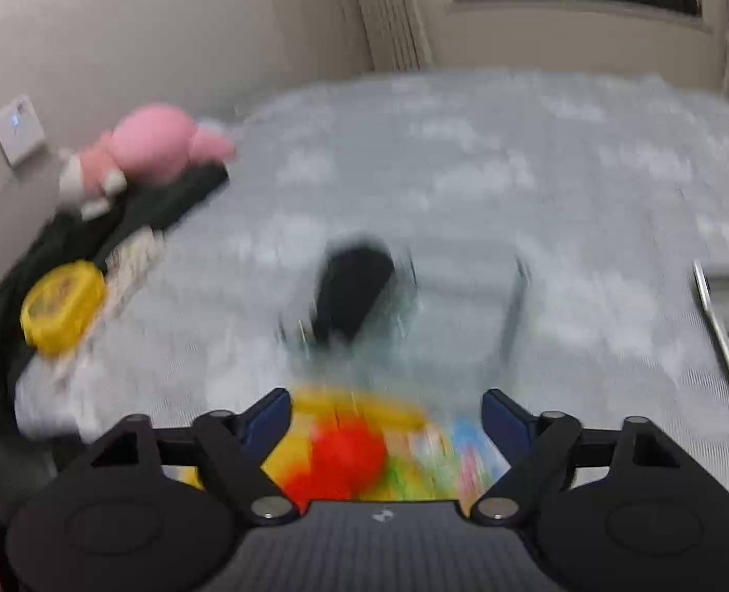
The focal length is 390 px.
Relative to the camera, is the surface at column 151, row 386 farther off than the surface at column 213, row 180?
[a] No
[b] Yes
Answer:
[a]
Relative to the camera, is the surface at column 428, row 161 farther off than the surface at column 674, row 191?
[a] Yes
[b] No
Answer:
[a]
Relative to the camera, is the surface at column 118, row 441 farther off than the surface at column 89, row 266?
[a] Yes
[b] No
Answer:
[b]
